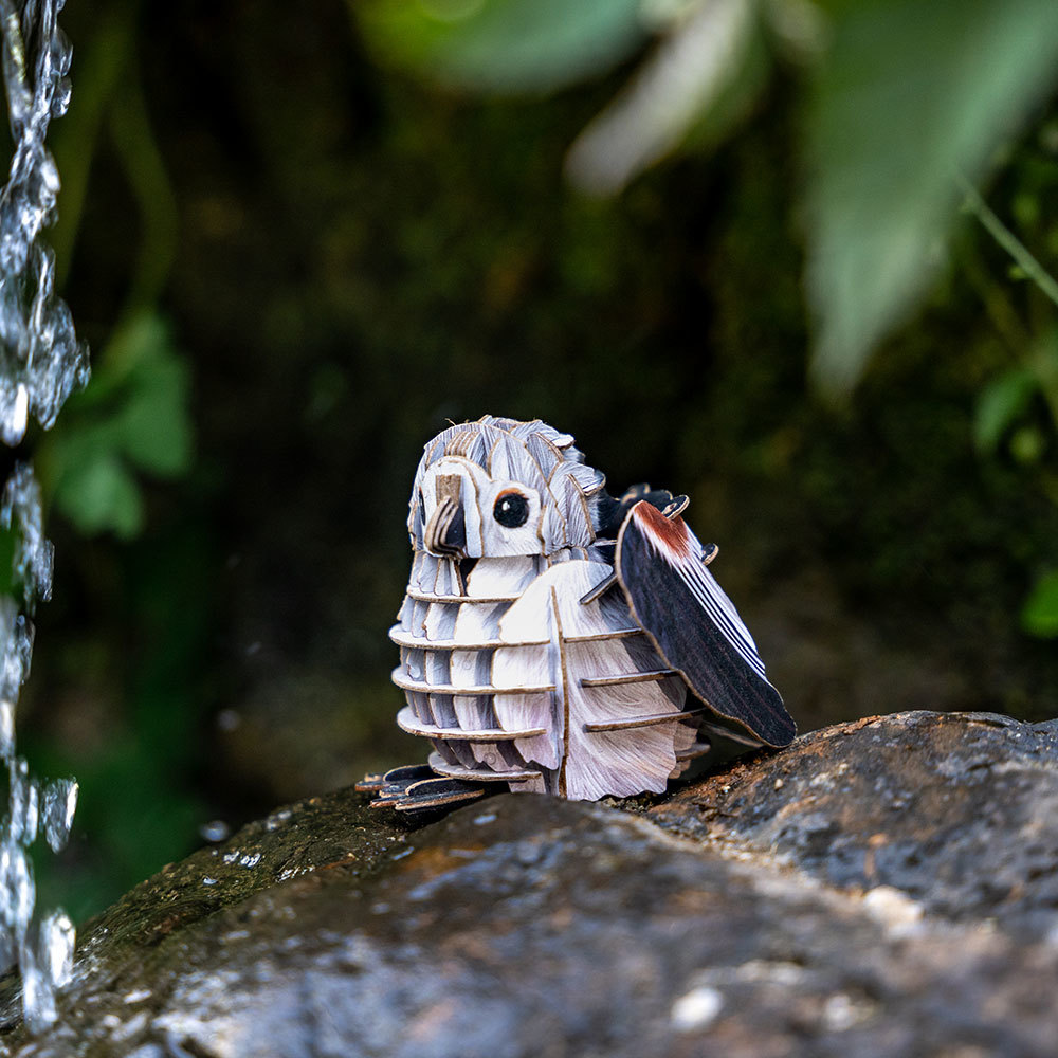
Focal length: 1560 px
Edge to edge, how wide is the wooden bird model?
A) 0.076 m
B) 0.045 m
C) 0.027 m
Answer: A) 0.076 m
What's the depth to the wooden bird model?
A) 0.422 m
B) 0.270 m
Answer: B) 0.270 m
